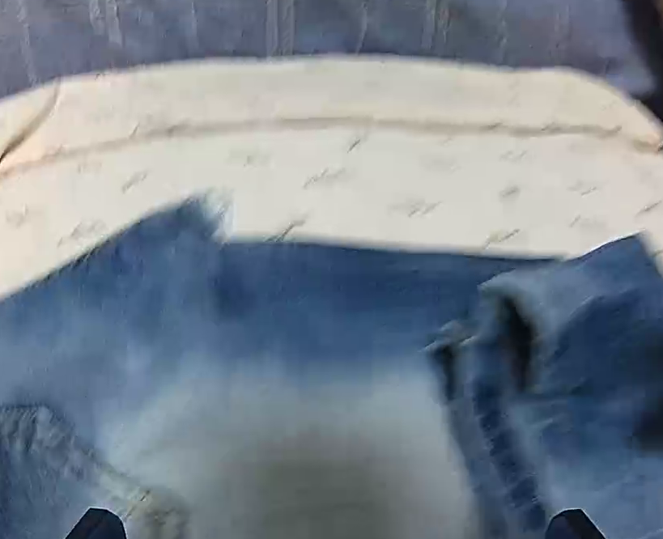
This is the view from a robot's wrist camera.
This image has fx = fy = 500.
Input: How distant is the spot at pixel (544,76) from the spot at pixel (603,202)? Answer in m. Digits only.
Output: 0.225
Input: Depth to the spot at pixel (113,327), please. Answer in m. Digits only.
Output: 0.175
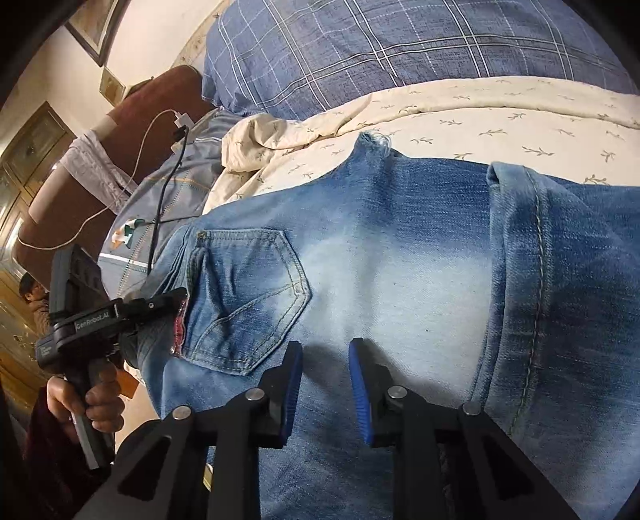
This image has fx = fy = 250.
Input: How distant is the spot at pixel (413,169) from the spot at pixel (253,322)? Answer in m. Digits only.
Output: 0.140
Input: Depth to the spot at pixel (490,106), please. Answer in m. Digits only.
Output: 0.168
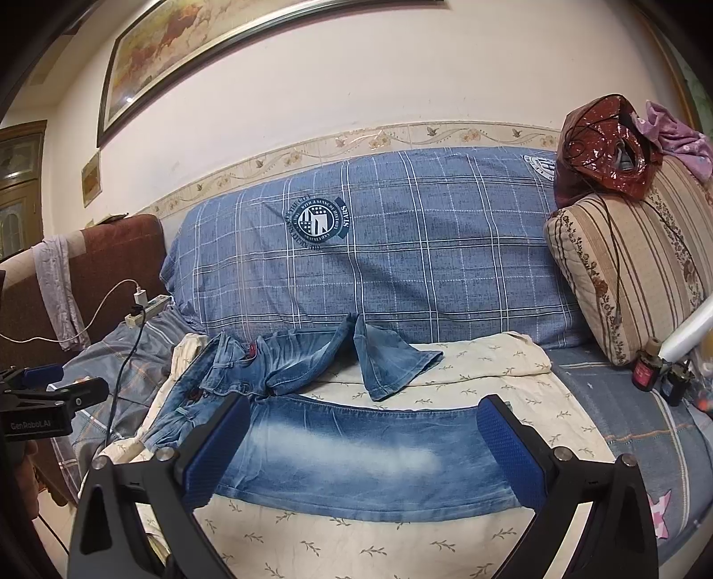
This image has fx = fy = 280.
Input: How distant is the spot at pixel (260,259) from the spot at pixel (542,311)? Answer in m. Digits only.
Output: 0.675
Input: Depth to the spot at pixel (481,271), please. Answer in m. Digits only.
Output: 0.537
